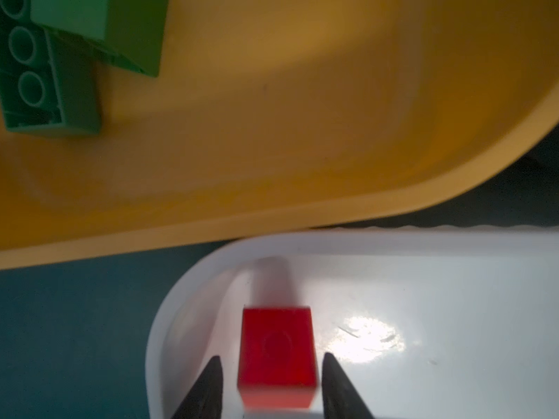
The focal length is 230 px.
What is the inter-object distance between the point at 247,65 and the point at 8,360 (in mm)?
256

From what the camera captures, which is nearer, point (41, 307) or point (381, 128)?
point (381, 128)

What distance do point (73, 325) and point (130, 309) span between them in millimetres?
48

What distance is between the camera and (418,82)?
3.97 inches

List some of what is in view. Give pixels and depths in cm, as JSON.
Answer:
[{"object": "red brick", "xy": [277, 345], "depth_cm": 9.2}, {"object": "green bricks", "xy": [49, 79], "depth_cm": 10.5}]

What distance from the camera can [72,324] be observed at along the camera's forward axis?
5.87 inches

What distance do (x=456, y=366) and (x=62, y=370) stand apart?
0.844 feet

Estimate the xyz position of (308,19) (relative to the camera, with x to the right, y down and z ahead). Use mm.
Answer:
(13, -78, 111)

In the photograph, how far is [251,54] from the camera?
0.378 feet

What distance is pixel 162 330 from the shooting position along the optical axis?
0.071 meters

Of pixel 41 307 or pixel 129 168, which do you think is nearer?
pixel 129 168

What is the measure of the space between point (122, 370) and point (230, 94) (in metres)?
0.179

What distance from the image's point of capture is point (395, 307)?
0.123m

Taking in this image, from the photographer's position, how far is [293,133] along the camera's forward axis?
117 mm

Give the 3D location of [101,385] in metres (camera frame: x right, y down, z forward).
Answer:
(-0.127, 0.117, 0.153)

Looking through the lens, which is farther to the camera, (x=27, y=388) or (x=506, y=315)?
(x=27, y=388)

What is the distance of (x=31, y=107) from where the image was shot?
0.362 ft

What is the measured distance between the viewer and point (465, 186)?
5.8 centimetres
